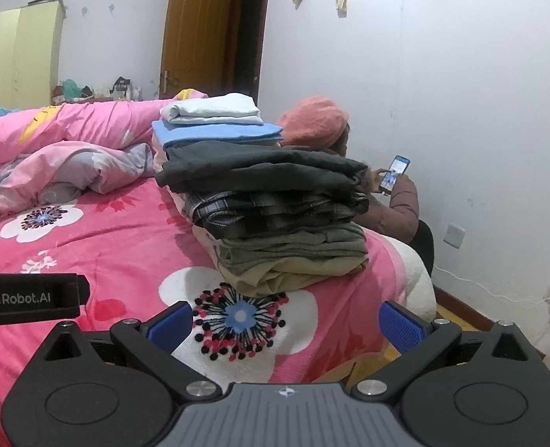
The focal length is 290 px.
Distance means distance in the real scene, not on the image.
What's the as-the-crow-flies distance from point (337, 236) to point (480, 313)?

Just about 97.6cm.

What's the as-the-crow-flies distance from point (511, 127) to point (448, 422)?

Just about 113.7cm.

What's the as-the-crow-flies distance from point (140, 75) to point (487, 290)?

Just about 285.8cm.

Who's closer to the camera, point (337, 236) or point (511, 127)?

Point (337, 236) is in front.

How far away does point (266, 62) sit from the point where this was shot?

Maybe 192.2cm.

what is distance of point (487, 290) to the camera

Looks like 90.4cm.

Give the depth of point (480, 313) relative to the camera.

92.6cm from the camera.

How far back from the lens is point (140, 75)?

214.5cm or so.

